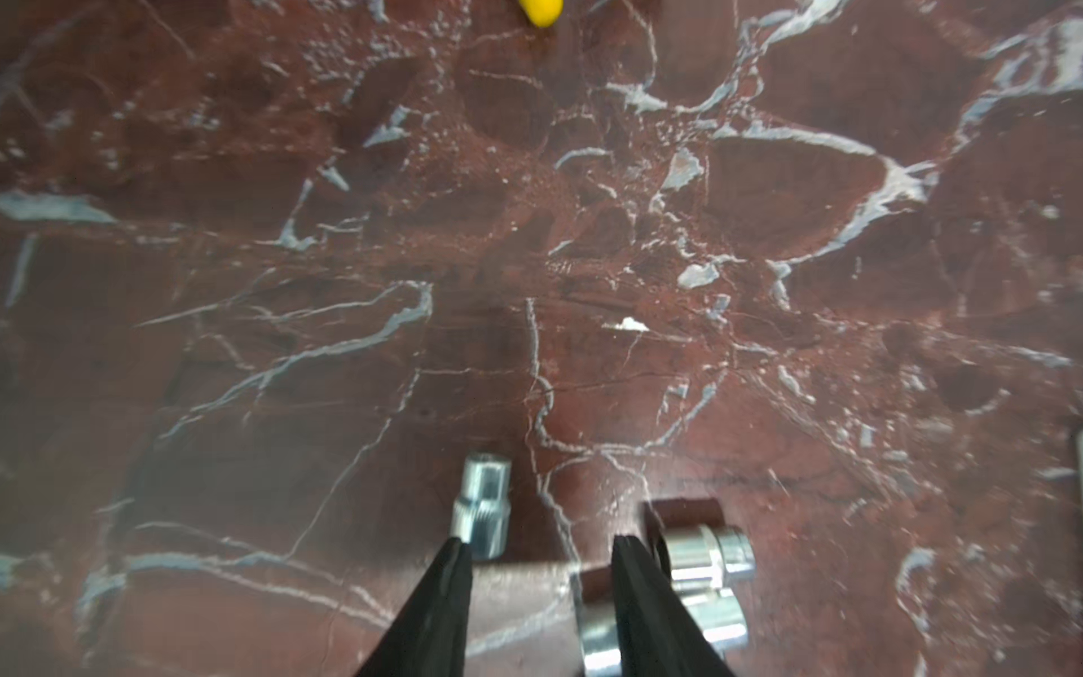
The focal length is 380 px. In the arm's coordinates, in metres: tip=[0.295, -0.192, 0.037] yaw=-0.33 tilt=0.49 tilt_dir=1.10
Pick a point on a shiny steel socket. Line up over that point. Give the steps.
Shiny steel socket: at (483, 509)
Spot straight below the gripper: (533, 507)
Gap right in the image ≈ -0.015 m
Gap up in the image ≈ 0.006 m
Image right, in the arm's axes = (cos(yaw), sin(yaw)) = (cos(-0.33), sin(-0.33)) = (0.946, -0.324)
Image up, in the arm's axes = (-sin(yaw), cos(yaw)) = (0.324, 0.946)
Move = gap right · image right + gap up · image up = -0.015 · (0.946, -0.324) + 0.006 · (0.324, 0.946) = (-0.012, 0.011) m
Goal = tip + move = (0.295, -0.192) + (-0.012, 0.011) = (0.283, -0.181) m
Distance to move = √((-0.012)² + 0.011²) = 0.016 m
Lined up before the move (within 0.02 m)? 0.016 < 0.02, so yes
